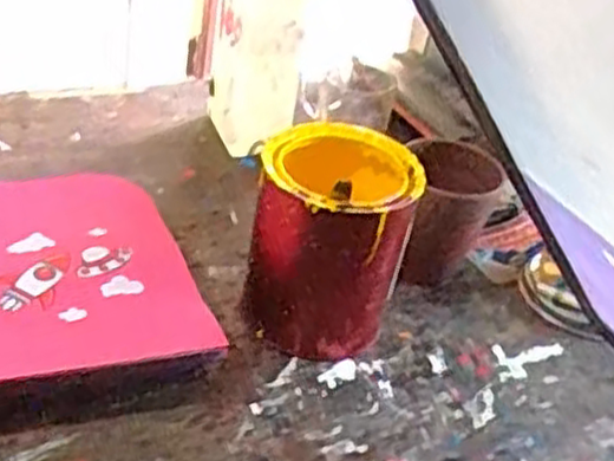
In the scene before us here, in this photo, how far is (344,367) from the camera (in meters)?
0.65

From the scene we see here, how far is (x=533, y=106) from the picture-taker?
14.36 inches

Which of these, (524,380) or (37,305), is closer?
(37,305)

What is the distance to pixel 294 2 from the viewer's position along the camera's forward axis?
76.6cm

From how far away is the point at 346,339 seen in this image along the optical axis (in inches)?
25.61

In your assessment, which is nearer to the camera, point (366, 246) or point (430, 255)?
point (366, 246)

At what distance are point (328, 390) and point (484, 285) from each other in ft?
0.60

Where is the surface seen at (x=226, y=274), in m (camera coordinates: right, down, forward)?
(-0.066, 0.036, 0.715)

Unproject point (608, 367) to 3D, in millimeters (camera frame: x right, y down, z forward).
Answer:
(220, 101, 685)

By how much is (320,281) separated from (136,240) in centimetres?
14.2

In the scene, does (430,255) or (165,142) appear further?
(165,142)

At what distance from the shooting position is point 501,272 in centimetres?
75.7

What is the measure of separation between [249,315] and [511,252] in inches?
9.90

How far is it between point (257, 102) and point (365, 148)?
212 millimetres

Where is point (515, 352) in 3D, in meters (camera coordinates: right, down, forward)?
(0.154, 0.092, 0.689)

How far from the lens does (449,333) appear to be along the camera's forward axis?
2.281 ft

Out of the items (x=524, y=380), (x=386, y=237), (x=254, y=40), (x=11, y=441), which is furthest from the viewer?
(x=254, y=40)

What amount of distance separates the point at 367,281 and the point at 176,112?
374 mm

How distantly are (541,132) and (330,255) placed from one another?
0.811ft

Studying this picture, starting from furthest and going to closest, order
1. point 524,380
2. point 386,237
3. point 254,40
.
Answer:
1. point 254,40
2. point 524,380
3. point 386,237

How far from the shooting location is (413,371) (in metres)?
0.66

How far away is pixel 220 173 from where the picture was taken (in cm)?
81.2

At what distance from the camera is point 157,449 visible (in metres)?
0.56
